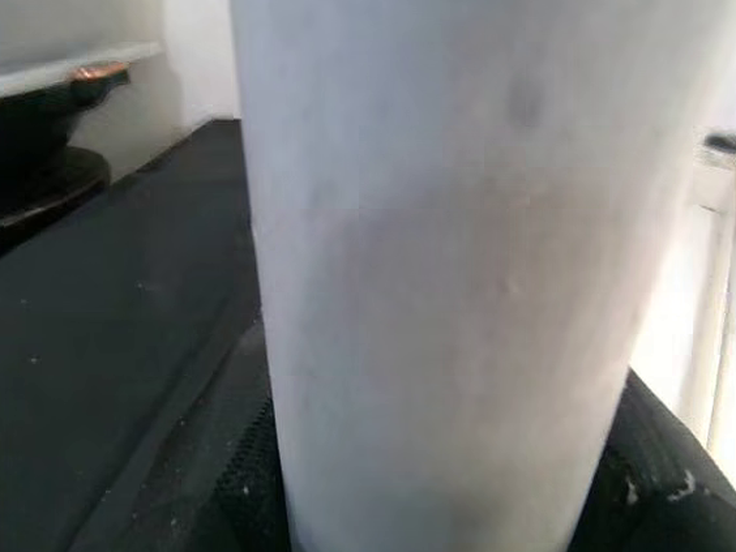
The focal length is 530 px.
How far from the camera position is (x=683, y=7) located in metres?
0.047

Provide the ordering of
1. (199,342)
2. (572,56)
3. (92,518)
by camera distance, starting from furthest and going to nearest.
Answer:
(199,342) > (92,518) > (572,56)

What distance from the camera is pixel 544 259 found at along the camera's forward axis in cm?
5.5

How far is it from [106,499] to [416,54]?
0.702 ft

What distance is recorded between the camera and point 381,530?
57mm

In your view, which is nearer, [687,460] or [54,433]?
[687,460]

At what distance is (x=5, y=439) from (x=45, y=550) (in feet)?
0.213

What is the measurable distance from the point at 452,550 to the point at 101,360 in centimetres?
25.7

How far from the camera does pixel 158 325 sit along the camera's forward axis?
0.959 feet

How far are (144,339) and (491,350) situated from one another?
26.3 centimetres

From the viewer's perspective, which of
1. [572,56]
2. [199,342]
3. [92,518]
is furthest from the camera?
[199,342]

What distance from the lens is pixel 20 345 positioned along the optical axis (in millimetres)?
279

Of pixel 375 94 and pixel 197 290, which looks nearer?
pixel 375 94

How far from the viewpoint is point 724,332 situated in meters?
0.249

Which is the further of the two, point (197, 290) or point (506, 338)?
point (197, 290)

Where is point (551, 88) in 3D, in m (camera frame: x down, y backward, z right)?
(-0.017, -0.049, 0.017)

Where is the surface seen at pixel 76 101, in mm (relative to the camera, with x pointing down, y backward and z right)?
(-174, -516, -290)

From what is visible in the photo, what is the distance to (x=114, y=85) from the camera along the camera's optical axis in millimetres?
535

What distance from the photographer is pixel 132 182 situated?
45.9 cm

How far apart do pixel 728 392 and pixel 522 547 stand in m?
0.215

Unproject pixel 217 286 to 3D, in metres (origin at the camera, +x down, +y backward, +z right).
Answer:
(0.006, -0.322, -0.092)

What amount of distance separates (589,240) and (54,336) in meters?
0.304

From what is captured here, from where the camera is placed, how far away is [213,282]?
32.7 cm
